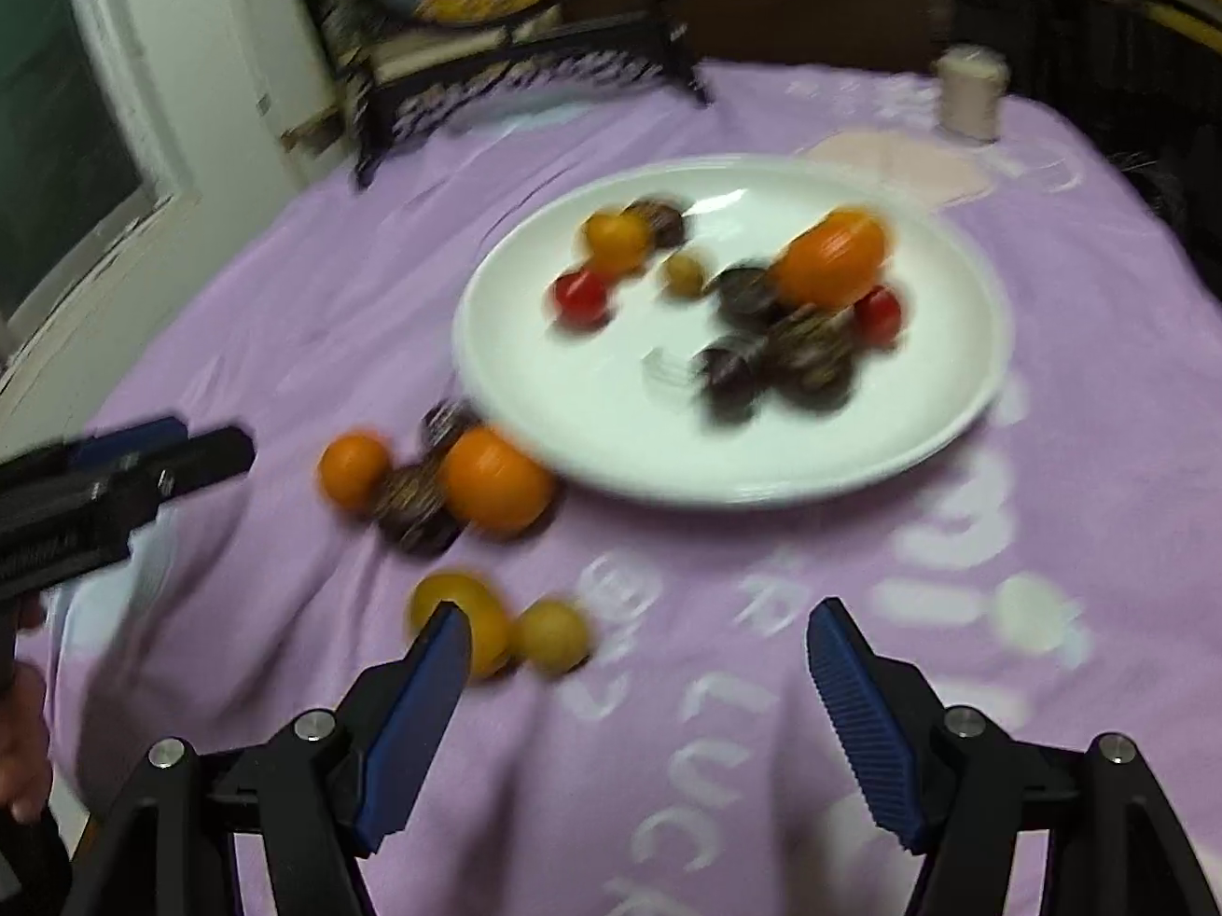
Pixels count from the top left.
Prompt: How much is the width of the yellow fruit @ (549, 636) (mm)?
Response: Roughly 24 mm

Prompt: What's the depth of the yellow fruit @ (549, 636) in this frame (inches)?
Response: Roughly 6.6 in

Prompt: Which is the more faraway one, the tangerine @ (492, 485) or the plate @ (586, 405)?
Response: The plate

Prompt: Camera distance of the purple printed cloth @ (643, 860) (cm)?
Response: Roughly 13.7 cm

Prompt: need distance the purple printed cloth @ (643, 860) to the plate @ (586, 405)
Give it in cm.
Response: Roughly 17.7 cm

